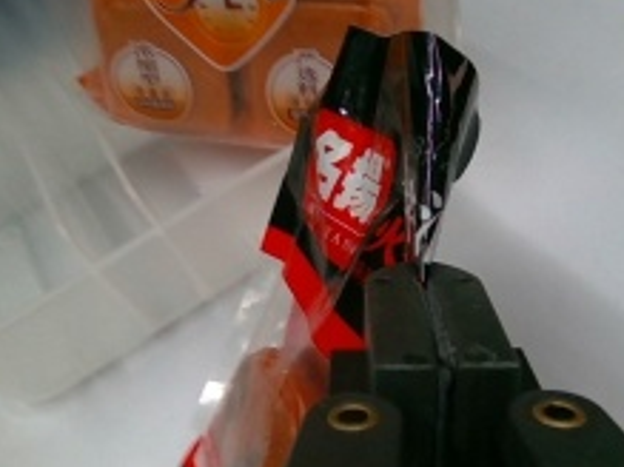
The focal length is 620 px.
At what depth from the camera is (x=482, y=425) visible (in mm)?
76

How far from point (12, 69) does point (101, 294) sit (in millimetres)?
137

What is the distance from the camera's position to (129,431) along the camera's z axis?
0.724 ft

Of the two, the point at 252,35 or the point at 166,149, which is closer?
the point at 252,35

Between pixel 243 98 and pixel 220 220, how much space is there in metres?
0.071

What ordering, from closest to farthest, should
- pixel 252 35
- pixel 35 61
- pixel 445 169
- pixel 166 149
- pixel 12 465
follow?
pixel 445 169 → pixel 12 465 → pixel 252 35 → pixel 35 61 → pixel 166 149

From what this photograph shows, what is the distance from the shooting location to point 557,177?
0.819 ft

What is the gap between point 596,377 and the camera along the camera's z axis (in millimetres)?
189

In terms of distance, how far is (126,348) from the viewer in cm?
23.8

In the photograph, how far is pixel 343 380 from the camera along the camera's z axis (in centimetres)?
8.7

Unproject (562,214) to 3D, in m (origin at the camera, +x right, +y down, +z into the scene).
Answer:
(0.099, -0.007, 0.236)

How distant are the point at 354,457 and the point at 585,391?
15.1 centimetres

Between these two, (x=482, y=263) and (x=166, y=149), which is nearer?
(x=482, y=263)

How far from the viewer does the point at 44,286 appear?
0.284 metres

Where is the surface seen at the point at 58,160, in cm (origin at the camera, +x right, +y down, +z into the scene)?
(-12.4, -3.5, 32.0)

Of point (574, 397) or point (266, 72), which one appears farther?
point (266, 72)

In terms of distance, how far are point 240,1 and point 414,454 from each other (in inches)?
8.20

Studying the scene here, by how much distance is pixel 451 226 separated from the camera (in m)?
0.247

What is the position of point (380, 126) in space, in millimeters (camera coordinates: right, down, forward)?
(16, -24, 141)

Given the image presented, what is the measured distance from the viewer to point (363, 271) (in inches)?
5.39

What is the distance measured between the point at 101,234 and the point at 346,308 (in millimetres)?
191

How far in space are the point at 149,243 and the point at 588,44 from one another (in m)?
0.236

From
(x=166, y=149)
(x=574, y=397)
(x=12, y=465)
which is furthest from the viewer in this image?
(x=166, y=149)
